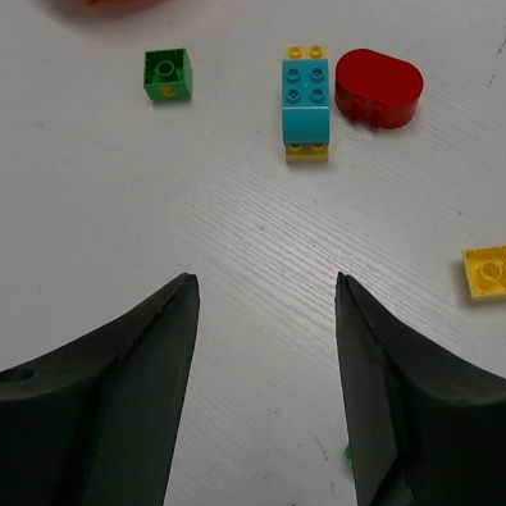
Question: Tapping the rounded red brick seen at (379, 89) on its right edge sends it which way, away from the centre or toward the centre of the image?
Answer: toward the centre

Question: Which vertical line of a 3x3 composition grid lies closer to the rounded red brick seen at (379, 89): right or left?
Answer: right

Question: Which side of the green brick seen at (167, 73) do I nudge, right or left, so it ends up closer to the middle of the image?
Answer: left

